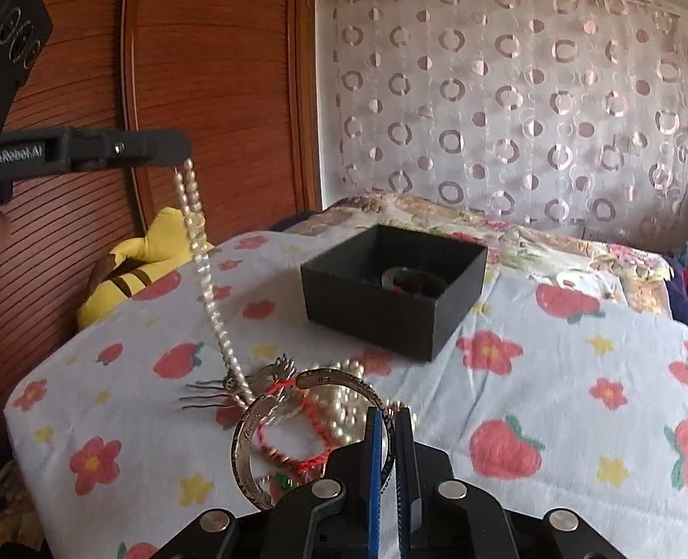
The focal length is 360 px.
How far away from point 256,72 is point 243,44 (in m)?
0.124

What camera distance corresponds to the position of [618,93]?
1301 millimetres

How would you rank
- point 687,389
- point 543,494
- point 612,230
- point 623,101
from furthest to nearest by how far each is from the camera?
point 612,230 > point 623,101 > point 687,389 > point 543,494

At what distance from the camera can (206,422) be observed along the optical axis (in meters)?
0.232

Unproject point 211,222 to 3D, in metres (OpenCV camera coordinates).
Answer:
(-0.429, -0.192, 1.096)

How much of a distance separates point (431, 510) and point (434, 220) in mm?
1355

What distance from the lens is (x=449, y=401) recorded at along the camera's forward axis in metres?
0.231

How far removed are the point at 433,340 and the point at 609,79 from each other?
2.051m

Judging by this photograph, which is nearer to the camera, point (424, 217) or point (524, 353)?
point (524, 353)

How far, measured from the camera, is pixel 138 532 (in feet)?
0.491

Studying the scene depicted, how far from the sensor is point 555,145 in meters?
1.646

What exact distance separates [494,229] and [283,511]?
137.8 cm

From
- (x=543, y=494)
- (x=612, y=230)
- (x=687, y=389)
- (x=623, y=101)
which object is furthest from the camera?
(x=612, y=230)

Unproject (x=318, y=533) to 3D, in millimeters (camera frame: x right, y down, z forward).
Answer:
(-7, 55, 63)

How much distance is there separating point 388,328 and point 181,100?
0.974 meters

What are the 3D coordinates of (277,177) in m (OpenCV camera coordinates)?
(-0.264, -0.398, 1.336)

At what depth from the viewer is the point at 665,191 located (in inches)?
52.53

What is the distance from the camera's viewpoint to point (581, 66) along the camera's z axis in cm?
135.7

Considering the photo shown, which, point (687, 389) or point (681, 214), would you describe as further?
point (681, 214)

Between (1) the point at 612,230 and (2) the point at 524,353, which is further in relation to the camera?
(1) the point at 612,230

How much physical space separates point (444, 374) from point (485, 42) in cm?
207.6

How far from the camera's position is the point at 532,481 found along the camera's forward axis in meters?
0.163

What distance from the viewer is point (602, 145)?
4.885ft
